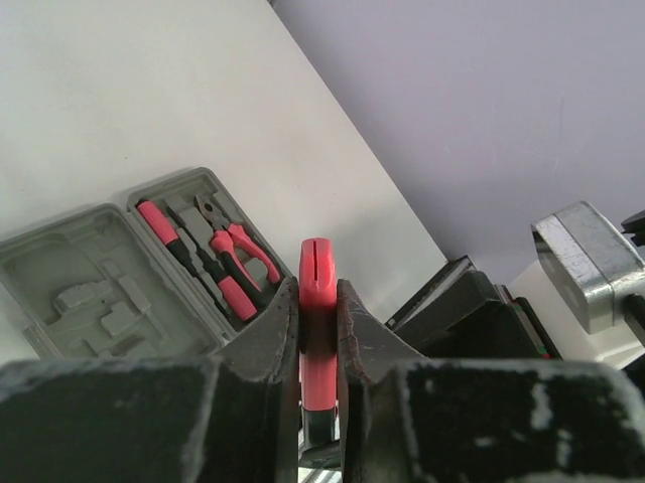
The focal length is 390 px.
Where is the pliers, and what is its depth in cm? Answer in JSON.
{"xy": [229, 235], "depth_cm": 48.2}
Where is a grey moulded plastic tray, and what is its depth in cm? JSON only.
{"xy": [97, 286], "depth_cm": 37.2}
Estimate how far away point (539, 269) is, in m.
0.189
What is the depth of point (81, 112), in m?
0.462
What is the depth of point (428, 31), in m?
0.701
